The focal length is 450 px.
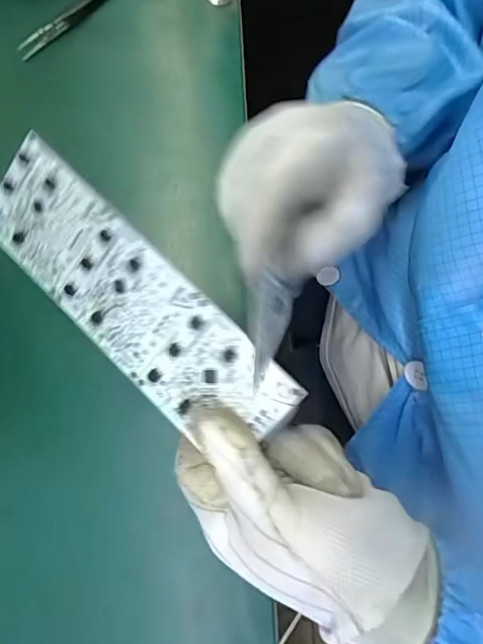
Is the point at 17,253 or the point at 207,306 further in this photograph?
the point at 17,253

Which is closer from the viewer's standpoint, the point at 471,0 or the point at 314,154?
the point at 314,154

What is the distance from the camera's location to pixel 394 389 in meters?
0.333

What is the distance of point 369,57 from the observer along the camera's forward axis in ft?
0.889

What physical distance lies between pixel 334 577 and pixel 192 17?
0.382m

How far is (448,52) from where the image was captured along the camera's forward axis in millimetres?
272

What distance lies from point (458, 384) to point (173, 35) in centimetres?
31.9

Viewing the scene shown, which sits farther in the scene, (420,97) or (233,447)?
(420,97)

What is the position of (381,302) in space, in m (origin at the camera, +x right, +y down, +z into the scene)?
(0.100, -0.015, 0.329)

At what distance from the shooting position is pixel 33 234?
266mm

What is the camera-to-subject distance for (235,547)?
8.99 inches

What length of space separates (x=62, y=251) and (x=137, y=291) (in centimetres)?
5.4

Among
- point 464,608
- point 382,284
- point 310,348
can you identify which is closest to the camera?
point 464,608

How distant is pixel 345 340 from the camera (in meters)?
0.388

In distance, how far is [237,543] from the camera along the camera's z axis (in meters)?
0.229

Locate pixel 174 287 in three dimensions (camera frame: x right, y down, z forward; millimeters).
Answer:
(-36, -20, 240)

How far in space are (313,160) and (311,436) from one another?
0.144 meters

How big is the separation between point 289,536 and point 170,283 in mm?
131

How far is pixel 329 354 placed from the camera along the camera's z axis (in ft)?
1.340

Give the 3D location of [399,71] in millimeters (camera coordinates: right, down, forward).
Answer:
(94, -150, 256)

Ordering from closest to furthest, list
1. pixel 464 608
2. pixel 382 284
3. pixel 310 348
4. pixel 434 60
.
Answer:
1. pixel 464 608
2. pixel 434 60
3. pixel 382 284
4. pixel 310 348

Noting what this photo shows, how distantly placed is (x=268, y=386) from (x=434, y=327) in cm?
9.3

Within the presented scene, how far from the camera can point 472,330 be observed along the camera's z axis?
221 mm
